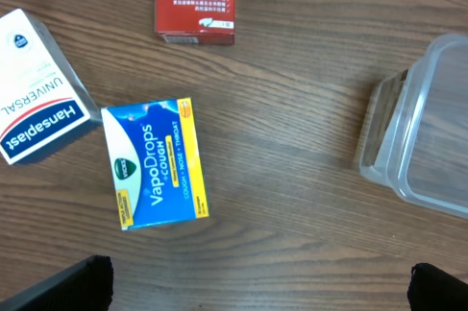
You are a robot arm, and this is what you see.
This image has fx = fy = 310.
How far in front of the tool tip does the red box at pixel 195,12 sit along the gripper's pointing direction, ignoring sideways offset?
A: 142 millimeters B: 236 millimeters
B: 236 millimeters
Going by the picture from the wrist, should the gripper shift up or shift down to point at the white Hansaplast box at pixel 13,77?
A: down B: up
B: up
Alignment to the red box at pixel 195,12, two components please: lateral and vertical.
A: 57 millimeters to the right, 72 millimeters up B: 57 millimeters to the right, 72 millimeters down C: 57 millimeters to the left, 72 millimeters up D: 57 millimeters to the left, 72 millimeters down
C: 57 millimeters to the left, 72 millimeters up
Left or right: which way must the jaws travel to line up with the white Hansaplast box at pixel 13,77?
A: right B: left
B: left
In the direction the gripper is pointing, how far off is the white Hansaplast box at pixel 13,77?
A: 646 millimeters B: 106 millimeters C: 193 millimeters D: 353 millimeters
C: 193 millimeters
